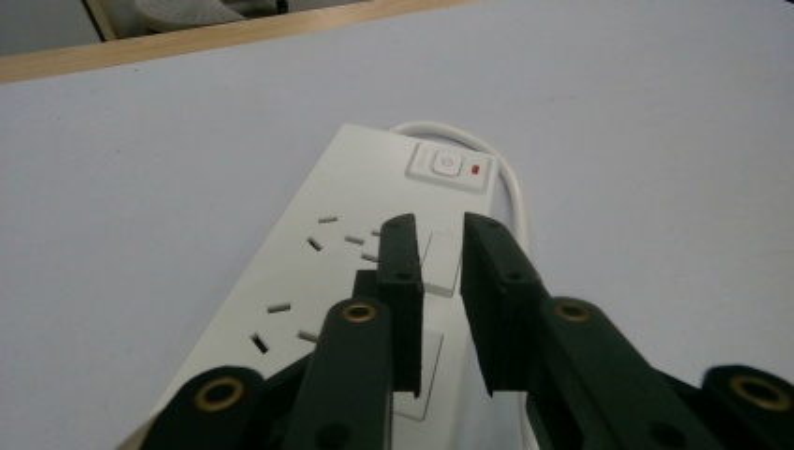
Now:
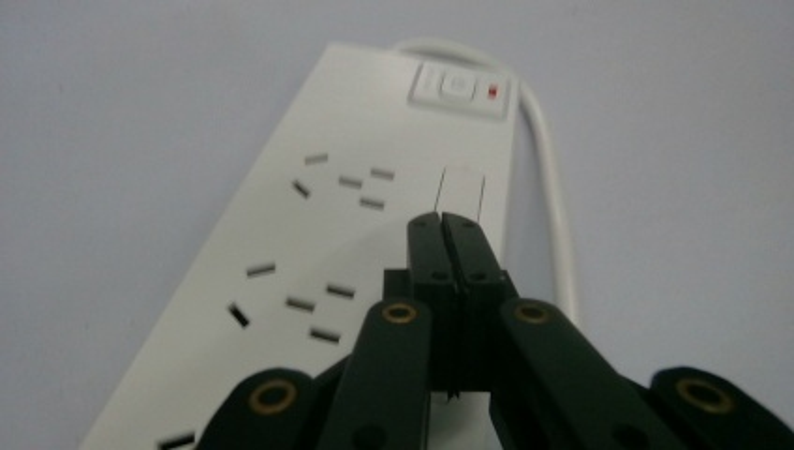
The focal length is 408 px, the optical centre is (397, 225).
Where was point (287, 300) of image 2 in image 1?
[299, 333]
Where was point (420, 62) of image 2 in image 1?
[417, 143]
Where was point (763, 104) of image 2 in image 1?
[710, 185]
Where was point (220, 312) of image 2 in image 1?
[244, 341]
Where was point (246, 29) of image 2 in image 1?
[273, 106]
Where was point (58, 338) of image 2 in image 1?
[104, 360]
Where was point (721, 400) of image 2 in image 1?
on the gripper
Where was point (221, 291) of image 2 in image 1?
[246, 324]
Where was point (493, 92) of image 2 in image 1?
[475, 171]
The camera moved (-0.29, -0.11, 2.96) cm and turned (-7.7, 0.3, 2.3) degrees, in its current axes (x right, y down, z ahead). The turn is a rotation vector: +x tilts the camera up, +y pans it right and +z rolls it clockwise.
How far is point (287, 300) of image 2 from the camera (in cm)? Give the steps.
Match in image 1: (299, 333)
Lens distortion: small
With the camera's turn undone = (299, 333) rotated by (7.7, -0.3, -2.3) degrees = (303, 280)
Shift in y = 280 − 300 = -20 px
Pixels from centre = 280 − 225 = 55 px
Depth = (focal length × move down − pixels from centre × move ahead) / shift = (408 × (-0.11) − 55 × 2.96) / (-20) = (-44.88 − 162.8) / (-20) = -207.68 / (-20) = 10.4 cm
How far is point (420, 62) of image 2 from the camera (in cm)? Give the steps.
Match in image 1: (417, 143)
Lens distortion: small
With the camera's turn undone = (417, 143) rotated by (7.7, -0.3, -2.3) degrees = (411, 83)
Shift in y = 83 − 62 = 21 px
Pixels from centre = 83 − 225 = -142 px
Depth = (focal length × move down − pixels from centre × move ahead) / shift = (408 × (-0.11) − (-142) × 2.96) / 21 = (-44.88 − (-420.32)) / 21 = 375.44 / 21 = 17.9 cm
